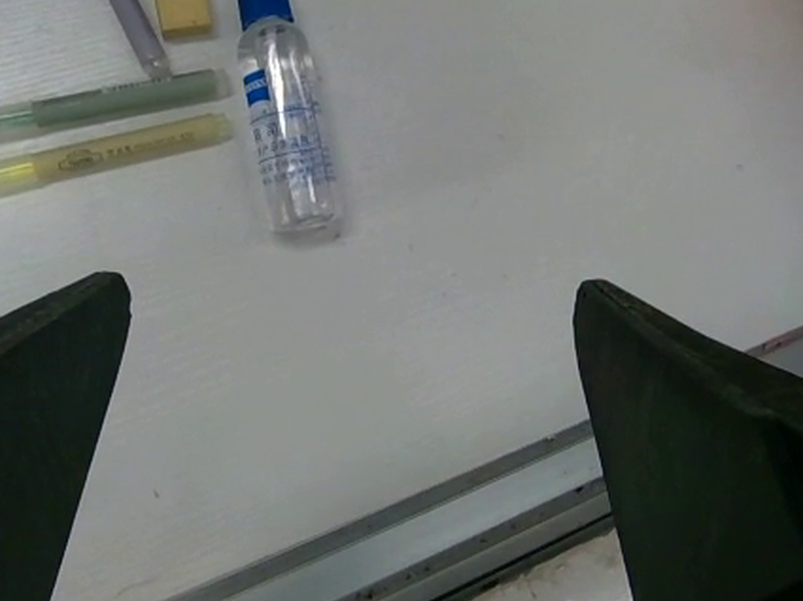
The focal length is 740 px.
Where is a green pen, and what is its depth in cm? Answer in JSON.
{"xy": [6, 123], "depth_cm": 29.8}
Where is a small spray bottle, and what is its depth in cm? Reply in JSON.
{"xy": [291, 152], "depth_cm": 30.4}
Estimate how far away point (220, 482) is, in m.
0.31
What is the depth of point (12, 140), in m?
0.30
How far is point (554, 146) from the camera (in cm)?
36.9
